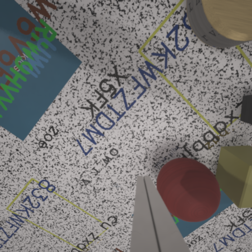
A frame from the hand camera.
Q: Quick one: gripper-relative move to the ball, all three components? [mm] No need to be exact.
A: right: 47, then down: 28, then forward: 27
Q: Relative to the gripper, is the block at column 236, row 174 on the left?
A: No
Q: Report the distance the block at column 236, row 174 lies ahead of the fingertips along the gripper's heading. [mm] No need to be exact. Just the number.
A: 54
